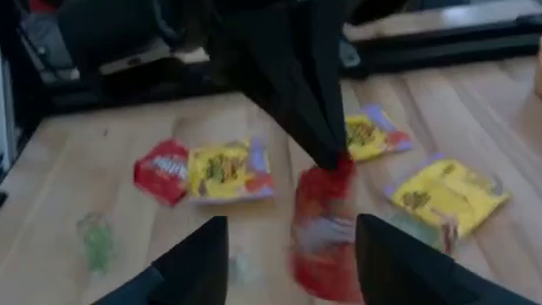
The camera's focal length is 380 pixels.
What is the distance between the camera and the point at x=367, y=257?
About 9.3 centimeters.
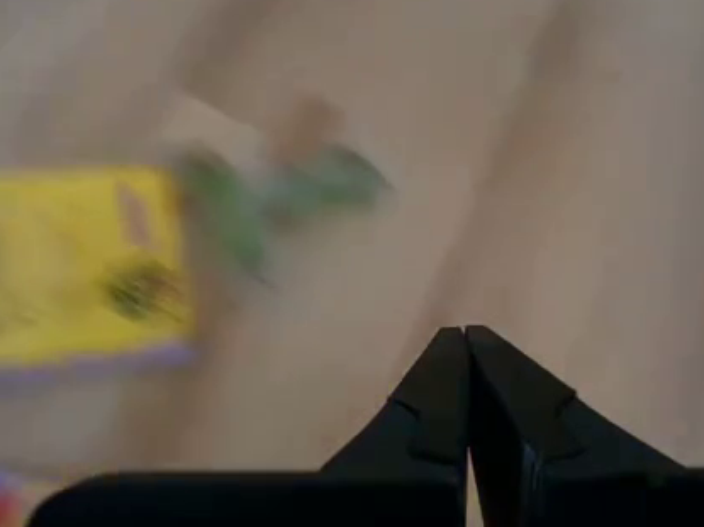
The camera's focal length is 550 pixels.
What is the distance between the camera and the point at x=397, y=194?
About 23.3 centimeters.
